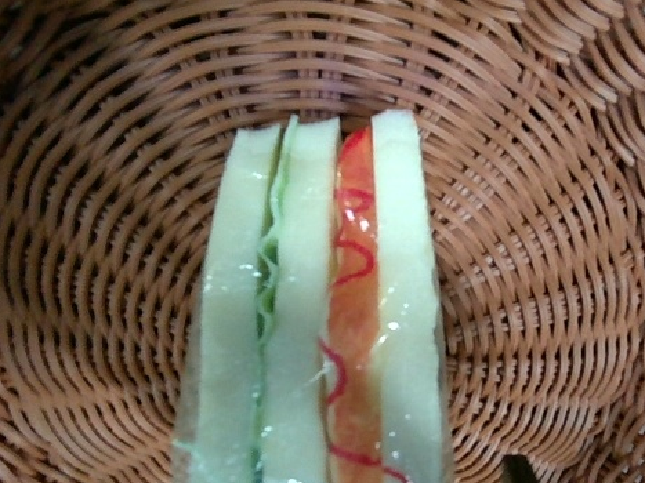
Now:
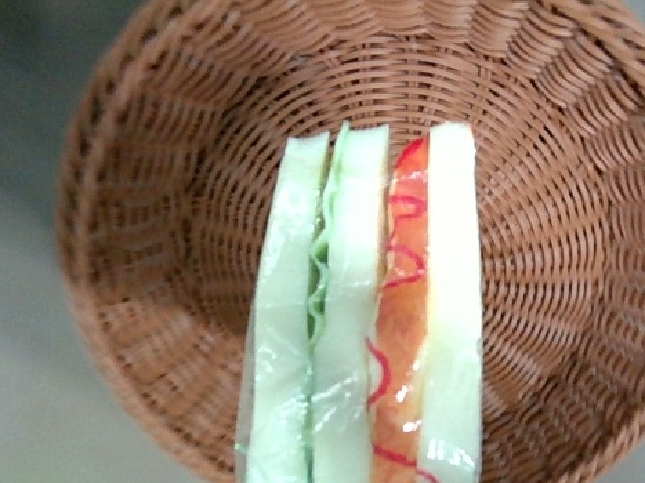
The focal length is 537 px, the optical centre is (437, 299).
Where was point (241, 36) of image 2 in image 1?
out of view
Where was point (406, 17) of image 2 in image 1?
out of view
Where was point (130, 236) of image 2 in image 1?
out of view
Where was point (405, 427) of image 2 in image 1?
moved
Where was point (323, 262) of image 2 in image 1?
moved
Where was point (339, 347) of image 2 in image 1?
moved
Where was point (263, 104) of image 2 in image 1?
[145, 27]
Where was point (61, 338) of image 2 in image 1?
out of view
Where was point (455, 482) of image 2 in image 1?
moved
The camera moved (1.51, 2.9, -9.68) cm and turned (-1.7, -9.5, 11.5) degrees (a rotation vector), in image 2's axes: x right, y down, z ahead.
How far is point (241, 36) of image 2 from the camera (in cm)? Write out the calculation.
Same point in image 1: out of view, so can't triangulate
Estimated depth ~ 20.7 cm
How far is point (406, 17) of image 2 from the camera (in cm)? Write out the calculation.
Same point in image 1: out of view, so can't triangulate
Estimated depth ~ 21.8 cm
